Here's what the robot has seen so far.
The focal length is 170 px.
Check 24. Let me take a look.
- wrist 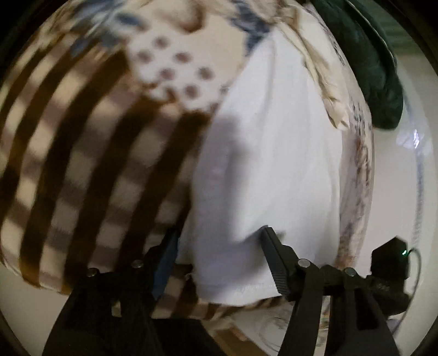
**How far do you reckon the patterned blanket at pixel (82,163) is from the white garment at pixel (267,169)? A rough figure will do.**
12 cm.

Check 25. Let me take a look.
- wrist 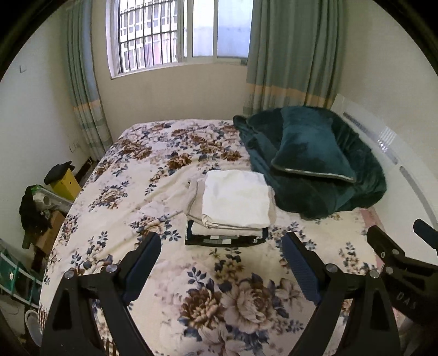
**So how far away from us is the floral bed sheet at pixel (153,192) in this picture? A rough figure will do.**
89 cm.

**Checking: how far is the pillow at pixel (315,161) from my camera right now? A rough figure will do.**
74 cm.

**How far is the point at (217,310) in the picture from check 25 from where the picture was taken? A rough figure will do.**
50 cm.

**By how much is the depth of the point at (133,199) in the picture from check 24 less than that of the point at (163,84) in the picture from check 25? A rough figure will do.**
142 cm.

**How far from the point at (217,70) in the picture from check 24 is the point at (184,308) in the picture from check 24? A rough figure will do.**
18 cm.

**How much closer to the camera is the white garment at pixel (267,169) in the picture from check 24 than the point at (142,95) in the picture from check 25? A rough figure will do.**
145 cm.

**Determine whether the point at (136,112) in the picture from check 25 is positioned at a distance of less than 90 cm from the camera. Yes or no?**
No.

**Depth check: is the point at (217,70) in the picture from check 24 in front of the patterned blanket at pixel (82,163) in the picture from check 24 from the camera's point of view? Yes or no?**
No.

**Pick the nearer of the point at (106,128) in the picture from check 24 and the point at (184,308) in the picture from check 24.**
The point at (106,128) in the picture from check 24.

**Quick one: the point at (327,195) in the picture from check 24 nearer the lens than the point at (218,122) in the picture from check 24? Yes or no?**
No.

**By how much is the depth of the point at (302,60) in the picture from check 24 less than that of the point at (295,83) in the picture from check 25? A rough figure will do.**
124 cm.

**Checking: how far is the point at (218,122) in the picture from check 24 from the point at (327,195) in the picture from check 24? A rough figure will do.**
16 cm.

